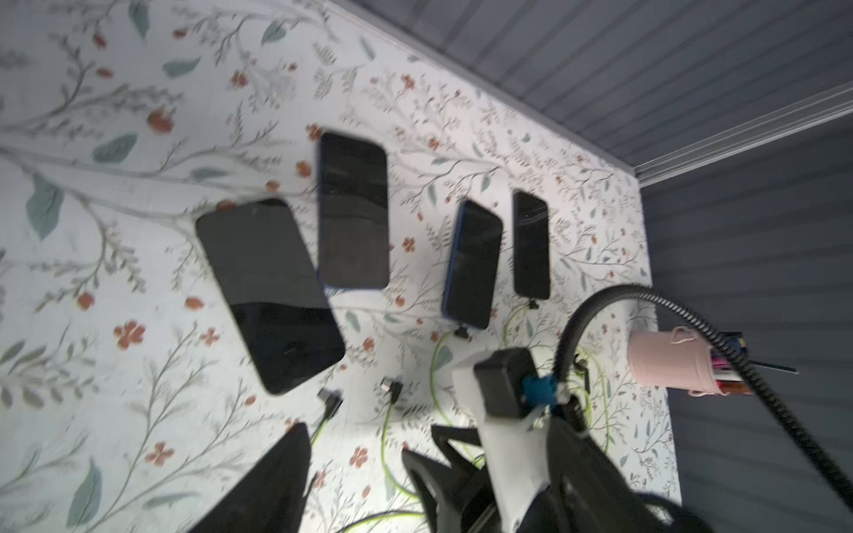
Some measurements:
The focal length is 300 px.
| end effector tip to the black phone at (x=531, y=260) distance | 37.7 cm. |
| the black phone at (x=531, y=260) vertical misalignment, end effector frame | Down: 10.1 cm. |
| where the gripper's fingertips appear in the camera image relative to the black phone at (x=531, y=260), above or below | Below. |
